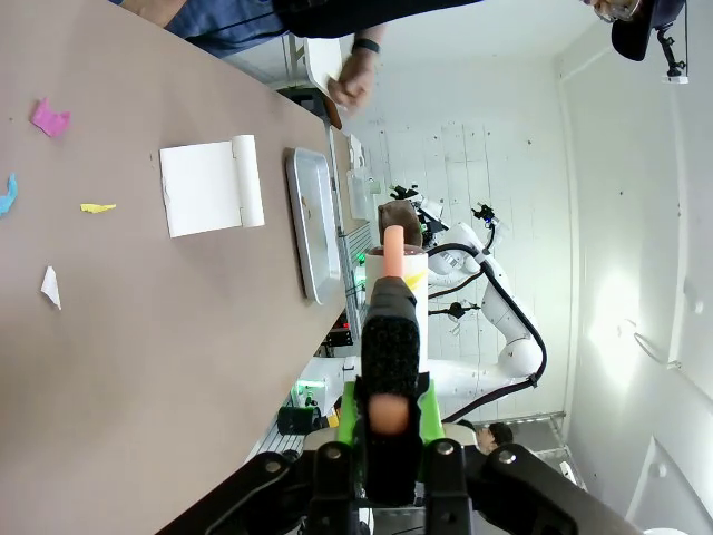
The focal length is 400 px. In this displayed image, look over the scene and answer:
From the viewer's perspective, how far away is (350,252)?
2.31m

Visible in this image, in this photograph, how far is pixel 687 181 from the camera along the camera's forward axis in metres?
1.70

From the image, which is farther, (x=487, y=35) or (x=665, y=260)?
(x=487, y=35)

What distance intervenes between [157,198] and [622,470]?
11.149ft

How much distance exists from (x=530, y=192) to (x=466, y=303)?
154.7cm

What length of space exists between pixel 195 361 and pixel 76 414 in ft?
0.64

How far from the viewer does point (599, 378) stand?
9.853 ft

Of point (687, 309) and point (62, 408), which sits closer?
point (62, 408)

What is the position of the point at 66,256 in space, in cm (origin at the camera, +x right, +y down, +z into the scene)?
(-23.9, -1.4, 27.2)

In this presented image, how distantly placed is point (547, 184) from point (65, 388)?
391.8 centimetres

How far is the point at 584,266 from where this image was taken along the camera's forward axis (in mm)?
3357

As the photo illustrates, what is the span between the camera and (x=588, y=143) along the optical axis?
9.728 feet

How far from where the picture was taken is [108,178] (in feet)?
1.07

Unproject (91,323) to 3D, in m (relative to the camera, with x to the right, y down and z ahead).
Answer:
(-0.230, 0.043, 0.296)

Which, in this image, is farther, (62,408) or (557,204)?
(557,204)

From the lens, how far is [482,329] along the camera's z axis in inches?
151.74

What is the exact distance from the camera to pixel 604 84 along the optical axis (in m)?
2.49

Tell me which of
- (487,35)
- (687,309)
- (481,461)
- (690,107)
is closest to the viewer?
(481,461)

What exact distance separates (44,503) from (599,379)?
3.73 m

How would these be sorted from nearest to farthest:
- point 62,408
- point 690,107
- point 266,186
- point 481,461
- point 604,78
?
point 481,461 → point 62,408 → point 266,186 → point 690,107 → point 604,78

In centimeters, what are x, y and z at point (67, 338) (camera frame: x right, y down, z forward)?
(-23.5, 5.2, 26.6)

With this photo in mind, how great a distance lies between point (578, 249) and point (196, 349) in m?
3.83

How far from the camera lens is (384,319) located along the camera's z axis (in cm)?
11.2
